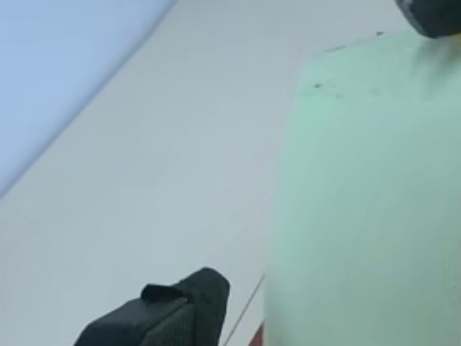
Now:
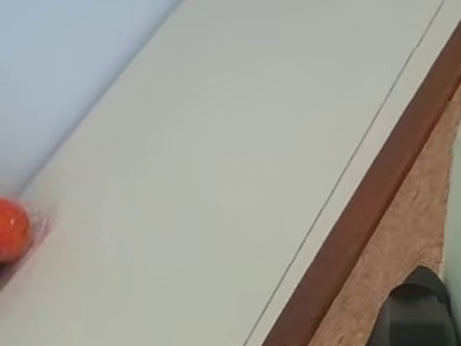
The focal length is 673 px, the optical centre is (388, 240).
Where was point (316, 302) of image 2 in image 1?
out of view
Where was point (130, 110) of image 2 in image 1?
[42, 203]
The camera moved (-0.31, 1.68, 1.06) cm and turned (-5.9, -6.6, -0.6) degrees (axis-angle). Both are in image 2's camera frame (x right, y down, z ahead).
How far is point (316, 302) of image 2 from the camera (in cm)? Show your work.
In image 1: out of view, so can't triangulate
Estimated depth ~ 21.0 cm
